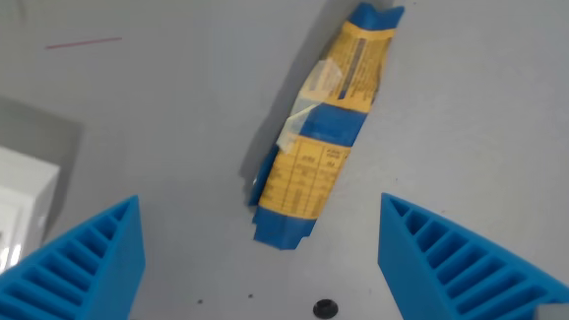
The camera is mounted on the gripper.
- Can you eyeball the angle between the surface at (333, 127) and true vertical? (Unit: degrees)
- 78 degrees.
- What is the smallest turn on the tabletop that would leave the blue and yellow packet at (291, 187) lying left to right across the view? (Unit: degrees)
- 66 degrees.
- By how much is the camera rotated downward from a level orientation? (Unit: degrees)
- 69 degrees.
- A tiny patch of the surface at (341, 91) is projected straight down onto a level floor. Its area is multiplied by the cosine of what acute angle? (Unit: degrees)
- 22 degrees.
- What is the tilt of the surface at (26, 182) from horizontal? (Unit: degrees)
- 85 degrees.
